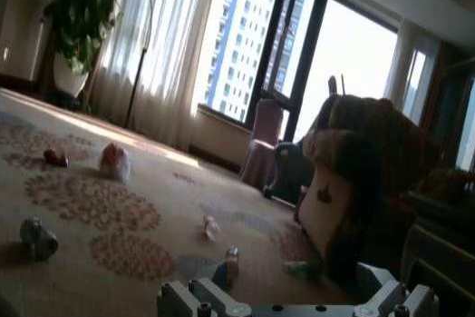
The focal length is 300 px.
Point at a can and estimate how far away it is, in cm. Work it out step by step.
Position in the image: (38, 239)
Edges: (22, 222), (51, 255)
Size in the image = sqrt((51 - 22)^2 + (255 - 222)^2) = 44 px
True size ≈ 12.2 cm
Distance from the camera = focal length * true size / size in the image = 300 * 12.2 / 44 = 83.2 cm
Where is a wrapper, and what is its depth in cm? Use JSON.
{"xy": [114, 160], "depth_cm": 173.3}
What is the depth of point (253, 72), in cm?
424.2
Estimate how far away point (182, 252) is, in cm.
124.9
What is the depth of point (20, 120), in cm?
205.9
